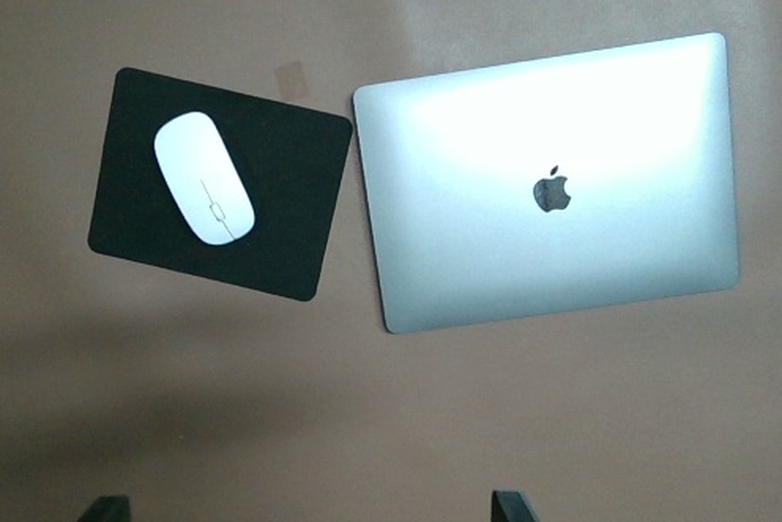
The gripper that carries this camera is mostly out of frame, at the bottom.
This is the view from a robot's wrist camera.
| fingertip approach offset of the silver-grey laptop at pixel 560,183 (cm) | 35 |
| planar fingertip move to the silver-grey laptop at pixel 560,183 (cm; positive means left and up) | [-18, 11] |
